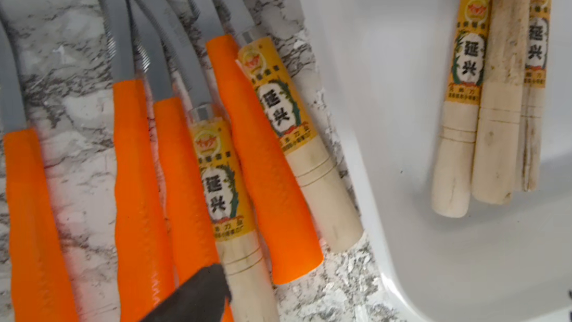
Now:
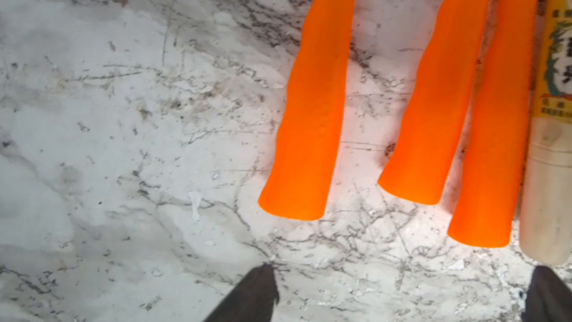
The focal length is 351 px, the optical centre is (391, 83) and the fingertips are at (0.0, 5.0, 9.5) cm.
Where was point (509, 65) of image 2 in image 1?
[186, 208]
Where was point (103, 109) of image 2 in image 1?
out of view
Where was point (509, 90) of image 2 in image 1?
[191, 227]
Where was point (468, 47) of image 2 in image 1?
[144, 210]
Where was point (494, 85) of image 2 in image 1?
[177, 229]
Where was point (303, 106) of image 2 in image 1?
[25, 308]
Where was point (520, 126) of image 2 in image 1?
[209, 250]
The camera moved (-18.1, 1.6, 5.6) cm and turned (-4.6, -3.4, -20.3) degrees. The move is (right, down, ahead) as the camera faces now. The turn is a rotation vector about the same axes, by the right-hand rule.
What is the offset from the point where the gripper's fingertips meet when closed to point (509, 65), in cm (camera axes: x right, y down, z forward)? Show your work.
In image 1: (186, 208)
Lens distortion: small
Without the rotation = (186, 208) rotated by (4.6, 3.4, 20.3) degrees = (192, 103)
Parallax in x = 192 − 509 = -317 px
Pixels from centre = 192 − 391 = -199 px
Depth = (focal length × move right − pixels from centre × move ahead) ÷ parallax = (351 × (-18.1) − (-199) × 5.6) ÷ (-317) = (-6353.1 − (-1114.4)) ÷ (-317) = -5238.7 ÷ (-317) = 16.5 cm
Right of the camera = (x − centre x) × depth ÷ focal length = (509 − 391) × 16.5 ÷ 351 = 5.5 cm
Down from the camera = (y − centre y) × depth ÷ focal length = (65 − 83) × 16.5 ÷ 351 = -0.8 cm
From the fingertips = (right, down, depth) − fingertips = (5.5, -0.8, 16.5) − (0.0, 5.0, 9.5) = (5.5, -5.8, 7.0) cm
Is that point where the fingertips would close? no
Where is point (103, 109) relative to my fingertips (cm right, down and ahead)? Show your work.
In image 1: out of view, so can't triangulate
Depth by eye ≈ 17.7 cm
Right of the camera = (x − centre x) × depth ÷ focal length = (103 − 391) × 17.7 ÷ 351 = -14.5 cm
Down from the camera = (y − centre y) × depth ÷ focal length = (109 − 83) × 17.7 ÷ 351 = 1.3 cm
From the fingertips = (right, down, depth) − fingertips = (-14.5, 1.3, 17.7) − (0.0, 5.0, 9.5) = (-14.5, -3.7, 8.2) cm
Is that point where the fingertips would close? no
